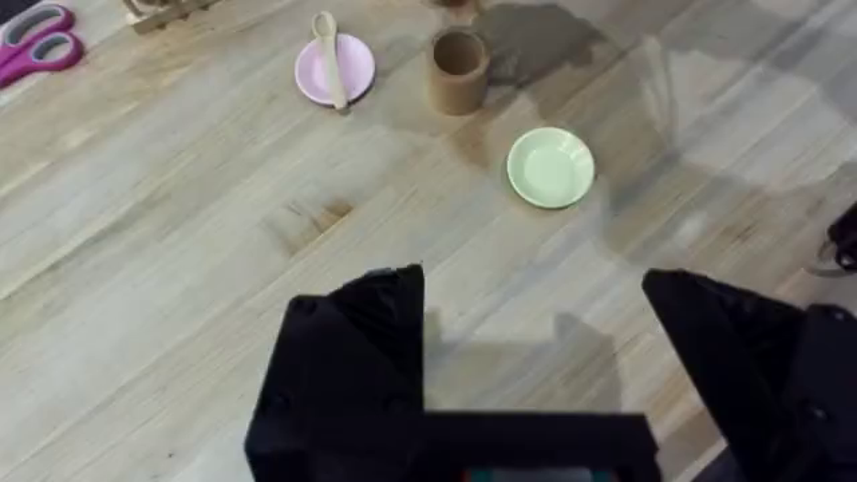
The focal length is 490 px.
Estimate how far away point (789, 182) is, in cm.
45.1
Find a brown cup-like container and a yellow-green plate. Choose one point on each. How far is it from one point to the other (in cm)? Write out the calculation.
Brown cup-like container: at (459, 58), depth ≈ 45.6 cm
Yellow-green plate: at (549, 162), depth ≈ 45.9 cm
Difference in the image plane ≈ 12.9 cm
Depth difference = 45.9 − 45.6 = 0.3 cm
Straight-line distance = √(difference in the image plane² + depth difference²) = √(12.9² + 0.3²) = 12.9 cm
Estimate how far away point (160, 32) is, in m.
0.51
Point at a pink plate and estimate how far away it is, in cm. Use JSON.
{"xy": [355, 58], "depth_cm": 48.9}
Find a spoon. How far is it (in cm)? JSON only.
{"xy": [323, 22], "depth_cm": 50.8}
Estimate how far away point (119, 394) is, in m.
0.42
